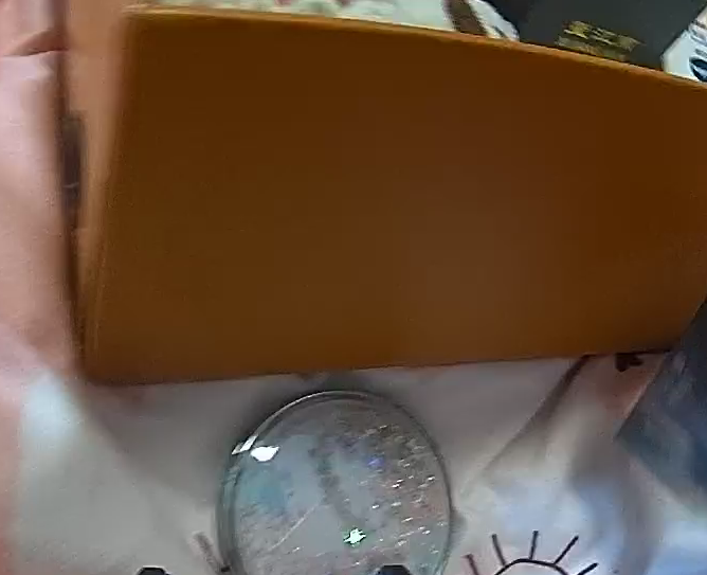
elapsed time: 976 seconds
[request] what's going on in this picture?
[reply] an orange-brown box sits on pale printed fabric, with a round clear glittery object in front of it and some dark items around the edges.
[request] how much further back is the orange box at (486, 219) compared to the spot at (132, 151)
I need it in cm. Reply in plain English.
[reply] The depth of the orange box at (486, 219) minus the depth of the spot at (132, 151) comes out to 3.7cm.
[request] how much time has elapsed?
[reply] 976 seconds
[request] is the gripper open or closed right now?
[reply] it looks open, with its two dark tips apart at the bottom edge.
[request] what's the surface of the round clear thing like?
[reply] shiny with sparkly glitter specks
